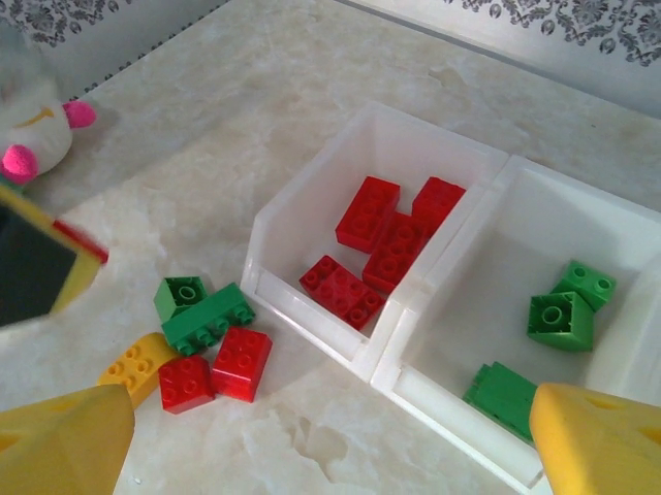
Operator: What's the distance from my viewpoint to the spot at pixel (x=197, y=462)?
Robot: 28.0 centimeters
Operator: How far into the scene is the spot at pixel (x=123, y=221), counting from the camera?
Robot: 40.2 centimeters
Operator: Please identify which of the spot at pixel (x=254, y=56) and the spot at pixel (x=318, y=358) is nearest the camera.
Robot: the spot at pixel (x=318, y=358)
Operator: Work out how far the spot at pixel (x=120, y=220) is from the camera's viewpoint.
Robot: 40.4 centimeters
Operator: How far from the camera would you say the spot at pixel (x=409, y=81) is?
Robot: 45.7 centimeters
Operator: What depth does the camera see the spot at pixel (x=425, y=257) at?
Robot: 25.2 centimeters
